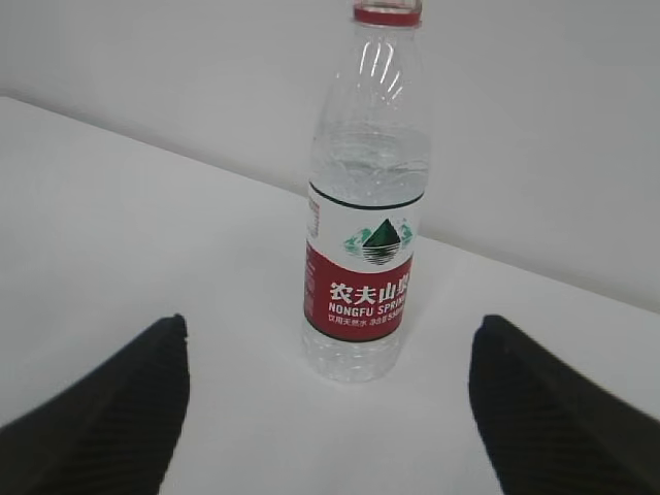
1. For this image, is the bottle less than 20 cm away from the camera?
No.
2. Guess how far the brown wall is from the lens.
No brown wall in this image.
